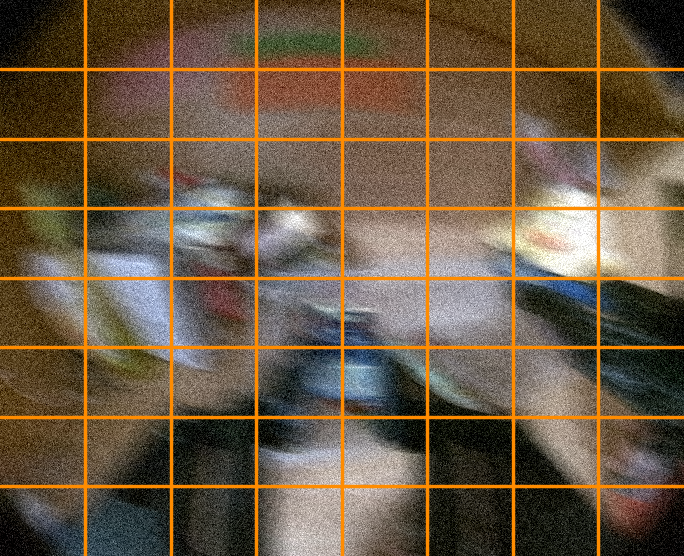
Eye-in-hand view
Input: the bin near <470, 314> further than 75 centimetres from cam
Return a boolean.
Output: False
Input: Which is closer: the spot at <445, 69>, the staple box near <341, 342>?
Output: The staple box near <341, 342>.
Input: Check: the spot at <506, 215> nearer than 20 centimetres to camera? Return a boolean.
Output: False
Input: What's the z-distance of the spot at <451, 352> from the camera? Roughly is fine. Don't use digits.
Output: Twenty-four centimetres.
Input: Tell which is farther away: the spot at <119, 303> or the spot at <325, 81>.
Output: The spot at <325, 81>.
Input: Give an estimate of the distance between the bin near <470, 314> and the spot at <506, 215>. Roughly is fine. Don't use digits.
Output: Nineteen centimetres.
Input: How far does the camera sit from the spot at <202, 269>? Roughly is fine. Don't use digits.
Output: Twenty-two centimetres.
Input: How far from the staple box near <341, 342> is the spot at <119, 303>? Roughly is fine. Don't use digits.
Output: Twenty-one centimetres.
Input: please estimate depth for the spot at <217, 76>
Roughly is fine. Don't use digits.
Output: Twenty centimetres.
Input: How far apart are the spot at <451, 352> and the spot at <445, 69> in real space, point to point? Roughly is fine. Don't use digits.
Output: Thirty-two centimetres.
